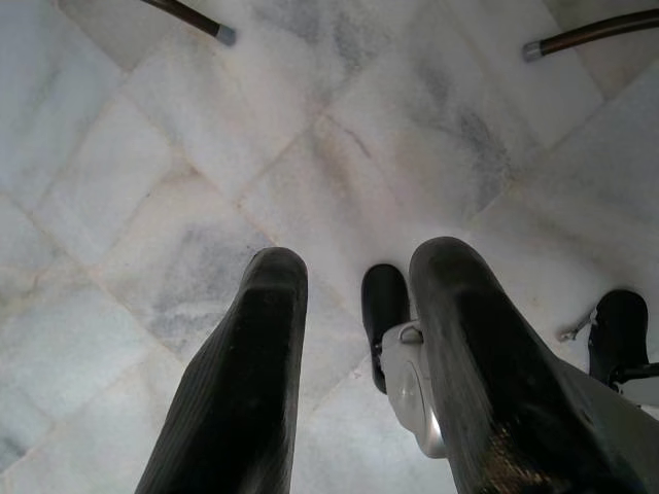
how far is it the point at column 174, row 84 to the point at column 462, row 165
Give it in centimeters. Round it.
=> 48 centimeters.
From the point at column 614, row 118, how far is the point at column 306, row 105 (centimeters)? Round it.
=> 47 centimeters.
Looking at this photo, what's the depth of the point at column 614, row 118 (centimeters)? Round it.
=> 62 centimeters.
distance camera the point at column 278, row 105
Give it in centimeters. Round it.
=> 67 centimeters.
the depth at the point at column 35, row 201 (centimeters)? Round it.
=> 71 centimeters.
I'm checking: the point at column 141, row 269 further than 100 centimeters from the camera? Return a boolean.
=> False
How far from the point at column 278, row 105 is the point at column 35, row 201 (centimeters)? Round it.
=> 44 centimeters.
